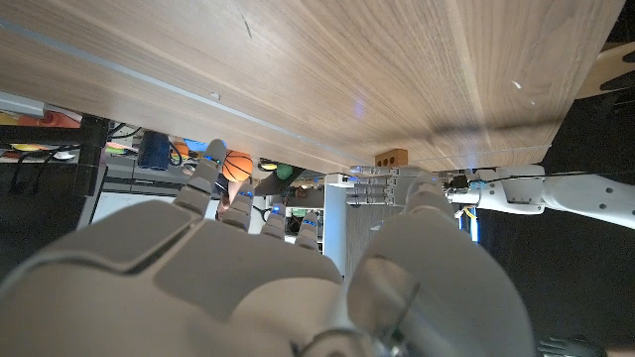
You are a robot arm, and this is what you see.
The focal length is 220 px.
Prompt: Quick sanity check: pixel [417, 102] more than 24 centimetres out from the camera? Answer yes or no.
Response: yes

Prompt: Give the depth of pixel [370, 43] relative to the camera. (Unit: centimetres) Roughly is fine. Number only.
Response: 23

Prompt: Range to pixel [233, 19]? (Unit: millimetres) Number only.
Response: 215

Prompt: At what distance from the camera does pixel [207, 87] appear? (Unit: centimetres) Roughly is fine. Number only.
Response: 34

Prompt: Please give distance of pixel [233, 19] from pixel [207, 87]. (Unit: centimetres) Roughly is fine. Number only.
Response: 15

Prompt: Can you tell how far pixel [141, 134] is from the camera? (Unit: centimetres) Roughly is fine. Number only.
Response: 67

